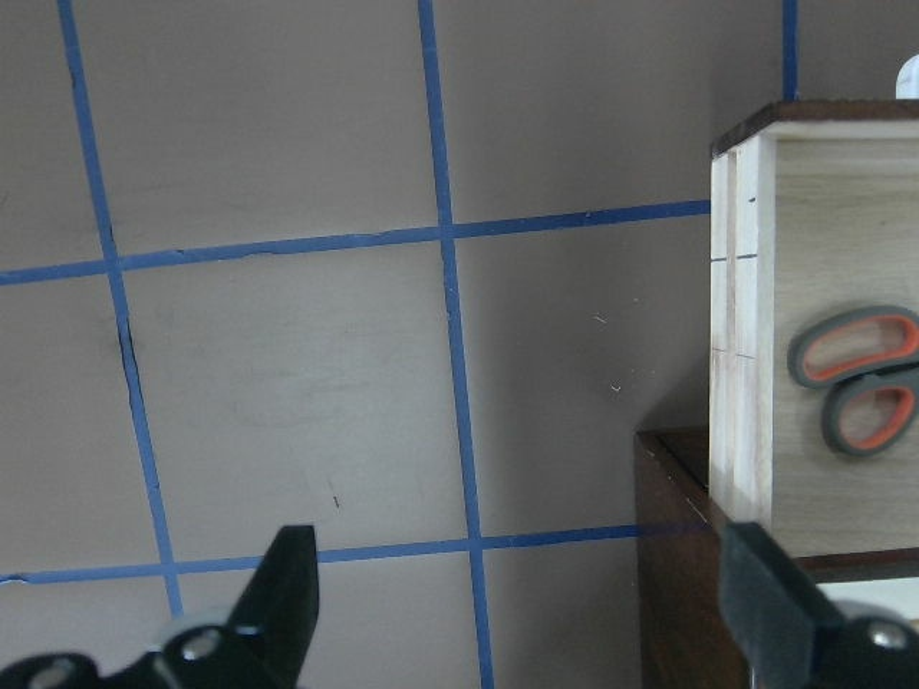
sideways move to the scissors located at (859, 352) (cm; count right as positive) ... 20
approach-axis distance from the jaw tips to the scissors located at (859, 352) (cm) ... 19
